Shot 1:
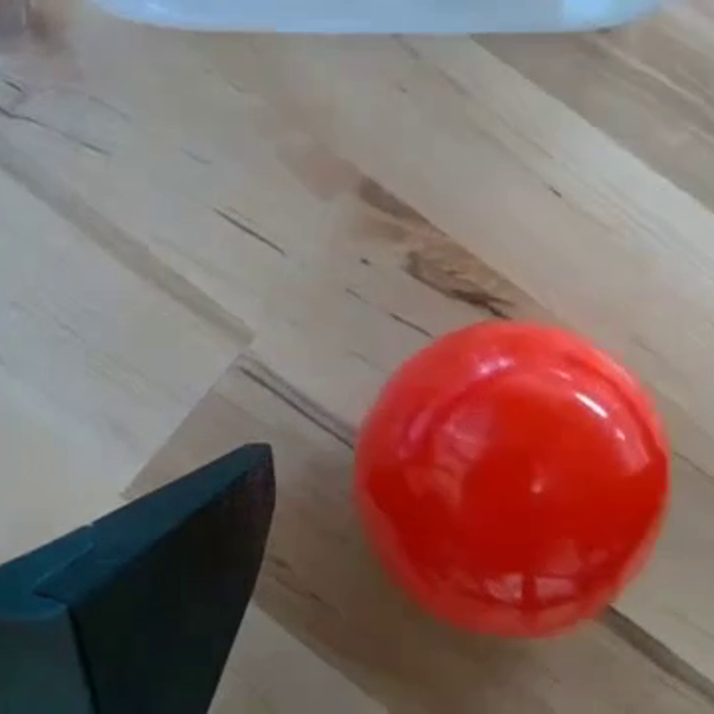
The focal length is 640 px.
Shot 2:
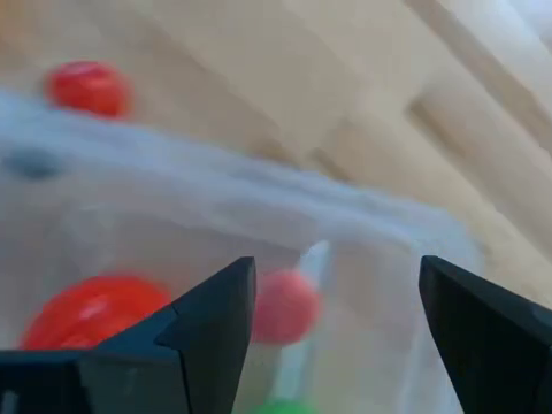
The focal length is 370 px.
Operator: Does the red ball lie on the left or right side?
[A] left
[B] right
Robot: A
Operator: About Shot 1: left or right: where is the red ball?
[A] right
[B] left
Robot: A
